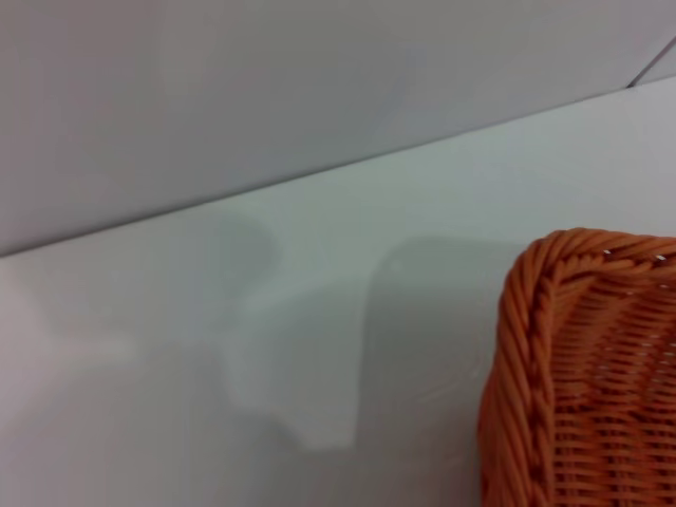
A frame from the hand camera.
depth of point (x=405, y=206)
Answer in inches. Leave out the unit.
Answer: 11.9
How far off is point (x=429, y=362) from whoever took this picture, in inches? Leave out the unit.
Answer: 10.7
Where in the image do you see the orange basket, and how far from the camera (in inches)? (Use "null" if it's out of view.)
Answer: (x=576, y=370), 10.6 inches
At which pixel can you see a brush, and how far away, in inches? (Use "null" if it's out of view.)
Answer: null
